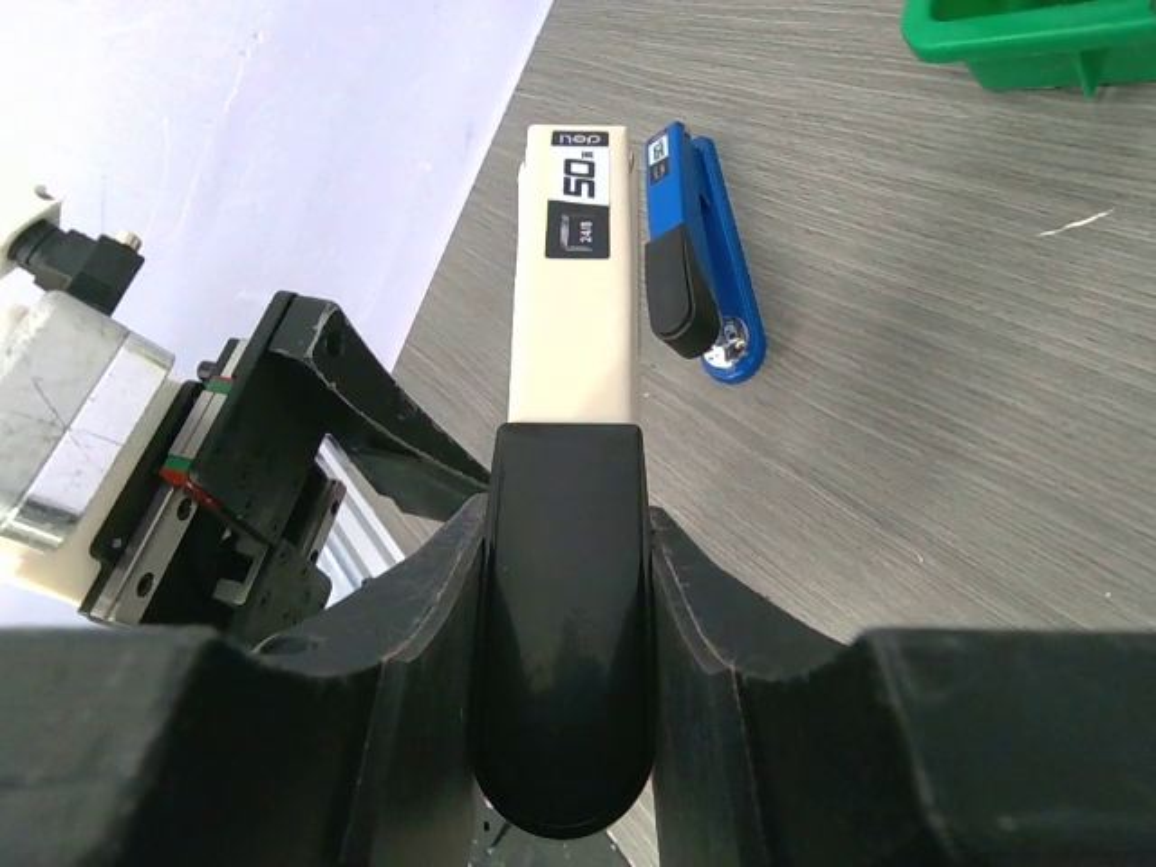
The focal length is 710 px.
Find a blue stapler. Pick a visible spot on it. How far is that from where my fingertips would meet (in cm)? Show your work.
Where the fingertips would meet: pixel (567, 518), depth: about 14.9 cm
Blue stapler: pixel (699, 293), depth: about 34.2 cm
Forward = object depth - fingertip depth = 34.2 - 14.9 = 19.3 cm
Right of the fingertips: about 6.0 cm
Down from the fingertips: about -8.5 cm
Distance = sqrt(forward^2 + right^2 + down^2) = sqrt(19.3^2 + 6.0^2 + (-8.5)^2) = 21.9 cm
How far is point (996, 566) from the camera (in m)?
0.283
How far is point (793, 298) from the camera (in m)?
0.366
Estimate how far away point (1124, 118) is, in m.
0.278
